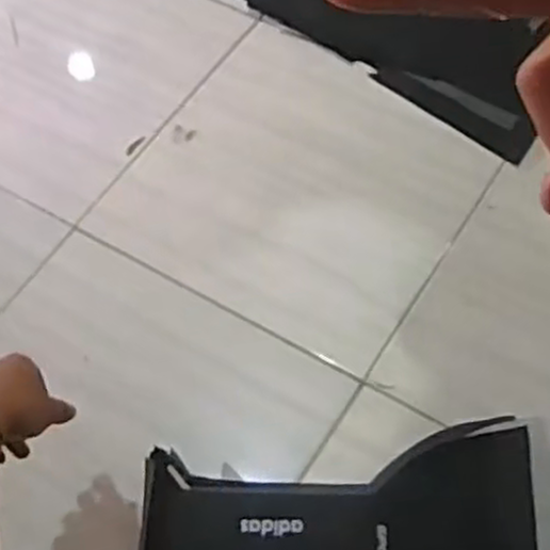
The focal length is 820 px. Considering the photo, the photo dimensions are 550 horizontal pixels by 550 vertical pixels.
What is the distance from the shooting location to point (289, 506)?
0.77m

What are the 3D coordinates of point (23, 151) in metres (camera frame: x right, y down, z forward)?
(-0.307, -0.150, 1.041)

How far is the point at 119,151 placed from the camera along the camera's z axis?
103.5cm

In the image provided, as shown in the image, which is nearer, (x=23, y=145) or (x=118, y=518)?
(x=118, y=518)

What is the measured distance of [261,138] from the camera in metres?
1.04

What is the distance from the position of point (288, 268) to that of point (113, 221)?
21.6cm

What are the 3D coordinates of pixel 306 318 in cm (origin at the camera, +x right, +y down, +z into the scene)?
(3.5, 4.8, 90.5)

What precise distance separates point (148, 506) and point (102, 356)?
0.19 m

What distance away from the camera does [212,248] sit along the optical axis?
0.97 m

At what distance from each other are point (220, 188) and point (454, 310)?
323 mm

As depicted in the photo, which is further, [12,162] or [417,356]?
[12,162]

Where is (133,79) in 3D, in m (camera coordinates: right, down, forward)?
(-0.183, -0.254, 1.107)

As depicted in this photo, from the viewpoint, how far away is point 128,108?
1.08 metres

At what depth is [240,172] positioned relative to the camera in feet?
3.34

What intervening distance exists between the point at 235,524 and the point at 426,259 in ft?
1.18

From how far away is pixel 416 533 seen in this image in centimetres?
74.3

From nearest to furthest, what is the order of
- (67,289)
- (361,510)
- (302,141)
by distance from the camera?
(361,510) → (67,289) → (302,141)

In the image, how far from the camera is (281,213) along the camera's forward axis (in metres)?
0.98

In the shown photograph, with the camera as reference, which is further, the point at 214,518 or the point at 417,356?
the point at 417,356

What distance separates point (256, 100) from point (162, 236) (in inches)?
9.02

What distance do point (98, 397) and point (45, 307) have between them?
0.409 ft

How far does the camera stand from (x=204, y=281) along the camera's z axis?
0.94 m

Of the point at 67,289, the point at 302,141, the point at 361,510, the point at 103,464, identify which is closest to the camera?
the point at 361,510
